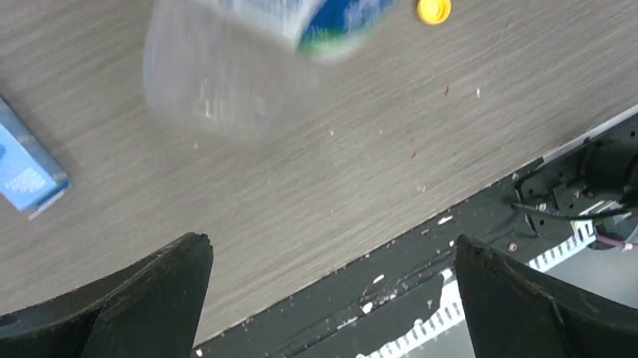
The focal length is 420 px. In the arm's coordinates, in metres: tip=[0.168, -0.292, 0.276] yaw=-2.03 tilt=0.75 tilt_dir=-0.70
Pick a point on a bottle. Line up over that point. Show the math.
Bottle: pixel (257, 9)
Where the gripper would land: (277, 171)
Error right in the image ≈ -0.024 m
Error up in the image ≈ 0.075 m
Image right, in the arm's axes = (cos(yaw), sin(yaw)) = (cos(-2.03), sin(-2.03)) = (-0.443, -0.896)
Image up, in the arm's axes = (-sin(yaw), cos(yaw)) = (0.896, -0.443)
Move = error right × image right + error up × image up = -0.024 × (-0.443, -0.896) + 0.075 × (0.896, -0.443) = (0.078, -0.012) m
Target = tip + move = (0.168, -0.292) + (0.078, -0.012) = (0.246, -0.304) m
Length of the move = √(0.078² + (-0.012)²) = 0.079 m
Lined up before moving (within 0.02 m)? 0.079 ≥ 0.02, so no
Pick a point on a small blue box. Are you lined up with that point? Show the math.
Small blue box: pixel (34, 181)
Where the gripper would land: (277, 171)
Error right in the image ≈ -0.196 m
Error up in the image ≈ -0.001 m
Image right, in the arm's axes = (cos(yaw), sin(yaw)) = (cos(-2.03), sin(-2.03)) = (-0.443, -0.896)
Image up, in the arm's axes = (-sin(yaw), cos(yaw)) = (0.896, -0.443)
Move = error right × image right + error up × image up = -0.196 × (-0.443, -0.896) + (-0.001) × (0.896, -0.443) = (0.086, 0.176) m
Target = tip + move = (0.168, -0.292) + (0.086, 0.176) = (0.254, -0.116) m
Length of the move = √(0.086² + 0.176²) = 0.196 m
Lined up (within 0.02 m)? 0.196 ≥ 0.02, so no
